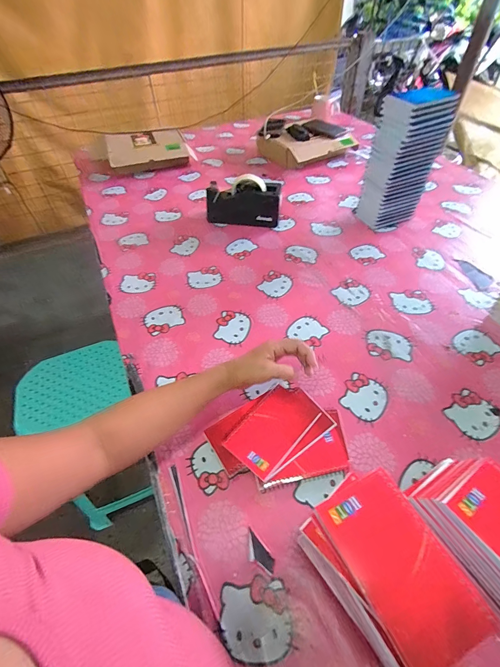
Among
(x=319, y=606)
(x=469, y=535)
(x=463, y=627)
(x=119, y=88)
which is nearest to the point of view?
(x=463, y=627)

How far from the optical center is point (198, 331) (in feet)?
2.087

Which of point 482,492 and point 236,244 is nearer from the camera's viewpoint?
point 482,492

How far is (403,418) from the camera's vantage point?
509mm

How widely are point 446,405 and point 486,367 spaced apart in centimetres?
12.5

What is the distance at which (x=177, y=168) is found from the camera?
1146 millimetres

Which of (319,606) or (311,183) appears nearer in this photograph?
(319,606)

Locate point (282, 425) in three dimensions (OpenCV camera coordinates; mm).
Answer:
(47, 135, 466)

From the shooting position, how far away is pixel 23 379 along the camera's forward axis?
0.876m

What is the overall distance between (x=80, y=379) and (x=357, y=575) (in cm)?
84.6

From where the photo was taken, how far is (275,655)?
0.337m

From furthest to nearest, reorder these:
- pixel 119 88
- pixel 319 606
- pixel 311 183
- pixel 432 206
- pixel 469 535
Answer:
pixel 119 88, pixel 311 183, pixel 432 206, pixel 319 606, pixel 469 535

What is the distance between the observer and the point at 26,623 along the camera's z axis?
149 millimetres

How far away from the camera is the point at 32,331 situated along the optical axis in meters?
1.750

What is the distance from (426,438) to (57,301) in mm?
1834

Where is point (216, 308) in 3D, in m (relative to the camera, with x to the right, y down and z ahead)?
(-0.072, -0.053, 0.681)

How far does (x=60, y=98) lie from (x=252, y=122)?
2.602 feet

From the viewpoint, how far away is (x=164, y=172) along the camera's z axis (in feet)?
3.725

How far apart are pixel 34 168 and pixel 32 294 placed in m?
0.617

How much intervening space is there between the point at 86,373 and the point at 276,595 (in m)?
0.754

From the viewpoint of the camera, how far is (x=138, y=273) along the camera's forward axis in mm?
766

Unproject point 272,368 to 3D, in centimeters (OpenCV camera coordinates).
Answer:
(3.0, 4.8, 43.3)

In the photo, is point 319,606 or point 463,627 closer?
point 463,627
